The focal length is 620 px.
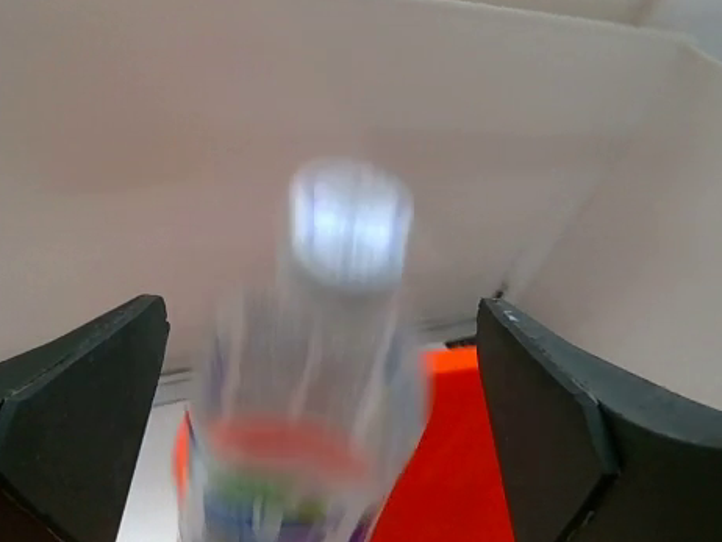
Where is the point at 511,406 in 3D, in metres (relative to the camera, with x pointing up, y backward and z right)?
(-0.026, -0.121, 0.029)

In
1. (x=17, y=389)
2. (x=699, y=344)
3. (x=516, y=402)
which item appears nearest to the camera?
(x=17, y=389)

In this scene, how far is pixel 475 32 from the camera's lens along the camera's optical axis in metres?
0.612

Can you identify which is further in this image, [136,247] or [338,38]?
[136,247]

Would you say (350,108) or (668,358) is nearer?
(350,108)

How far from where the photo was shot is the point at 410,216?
2.550 ft

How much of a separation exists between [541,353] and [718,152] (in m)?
0.828

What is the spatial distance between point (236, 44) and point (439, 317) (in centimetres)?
61.8

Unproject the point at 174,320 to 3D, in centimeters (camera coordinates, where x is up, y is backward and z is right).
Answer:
(-5.8, -71.1, -21.8)

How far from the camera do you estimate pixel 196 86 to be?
51.0 cm

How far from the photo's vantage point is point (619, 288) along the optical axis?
94.4 centimetres

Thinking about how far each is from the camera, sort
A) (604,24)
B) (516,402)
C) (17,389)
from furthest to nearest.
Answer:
(604,24), (516,402), (17,389)

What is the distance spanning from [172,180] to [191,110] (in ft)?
0.250

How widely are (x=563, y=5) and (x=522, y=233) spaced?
369 millimetres

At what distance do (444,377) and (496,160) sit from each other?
0.425 meters

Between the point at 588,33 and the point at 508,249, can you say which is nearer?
the point at 588,33

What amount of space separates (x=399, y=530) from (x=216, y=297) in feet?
1.059

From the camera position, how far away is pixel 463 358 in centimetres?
43.0

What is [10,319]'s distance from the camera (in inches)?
23.48

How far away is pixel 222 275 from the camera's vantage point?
69.5cm

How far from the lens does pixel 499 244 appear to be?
36.56 inches

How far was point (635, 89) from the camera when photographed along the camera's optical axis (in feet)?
2.668

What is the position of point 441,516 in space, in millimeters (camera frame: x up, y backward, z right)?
(-220, -563, 72)
